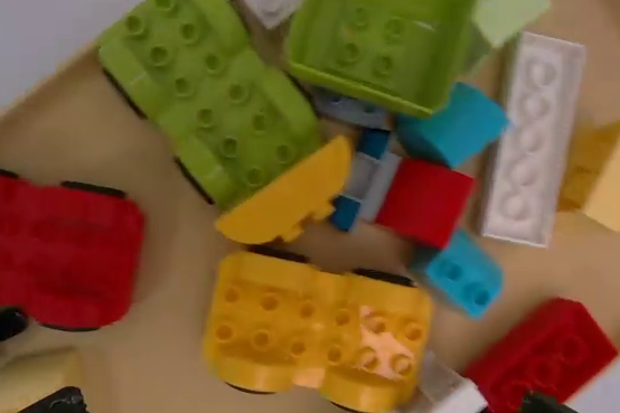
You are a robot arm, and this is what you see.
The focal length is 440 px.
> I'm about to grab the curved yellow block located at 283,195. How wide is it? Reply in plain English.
Around 2.1 cm across.
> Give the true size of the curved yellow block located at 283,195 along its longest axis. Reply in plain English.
I'd guess 5.6 cm.
